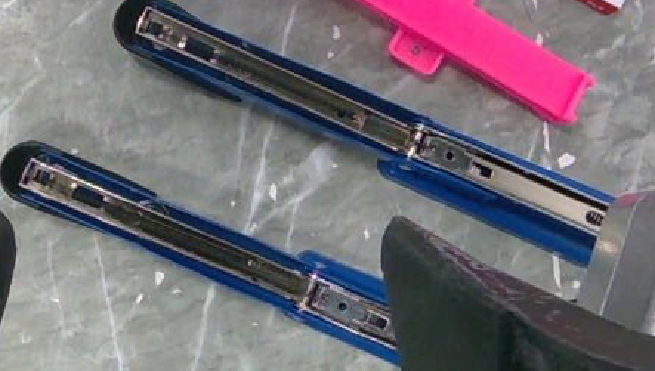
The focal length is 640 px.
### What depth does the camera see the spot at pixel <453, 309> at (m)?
~0.109 meters.

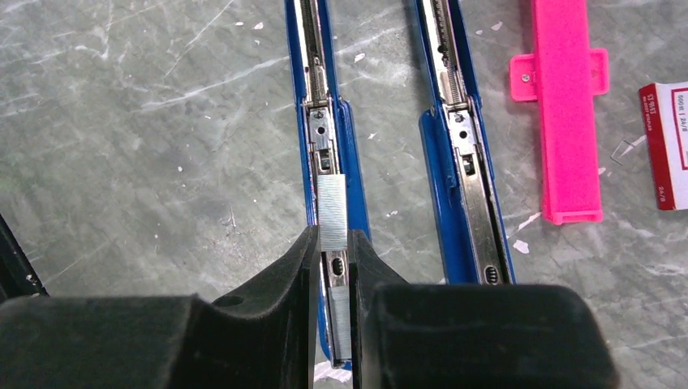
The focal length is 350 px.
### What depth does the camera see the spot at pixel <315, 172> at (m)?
~0.181 meters.

